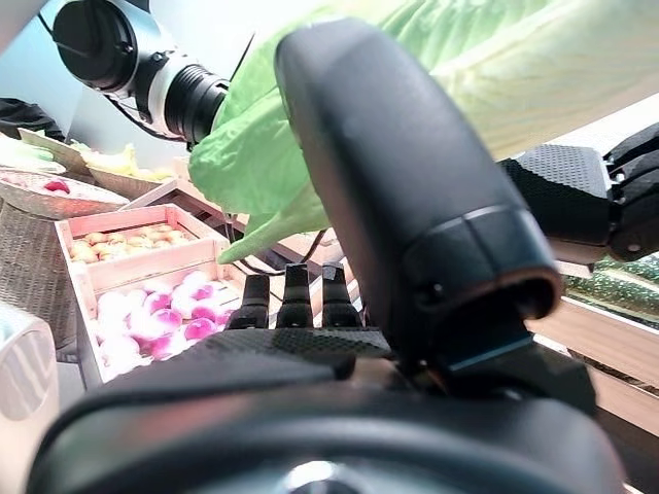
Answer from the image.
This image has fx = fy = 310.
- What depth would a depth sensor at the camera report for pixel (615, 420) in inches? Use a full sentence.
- The range from the camera to pixel (615, 420) is 14.0in.
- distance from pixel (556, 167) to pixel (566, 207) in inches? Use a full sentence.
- Pixel (556, 167) and pixel (566, 207) are 1.4in apart.
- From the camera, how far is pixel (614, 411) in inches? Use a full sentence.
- The image puts pixel (614, 411) at a depth of 14.1in.
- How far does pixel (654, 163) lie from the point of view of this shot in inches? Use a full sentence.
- The camera depth at pixel (654, 163) is 6.5in.
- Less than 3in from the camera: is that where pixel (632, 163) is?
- No.
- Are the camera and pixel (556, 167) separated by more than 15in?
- No.
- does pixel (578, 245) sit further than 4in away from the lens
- Yes.
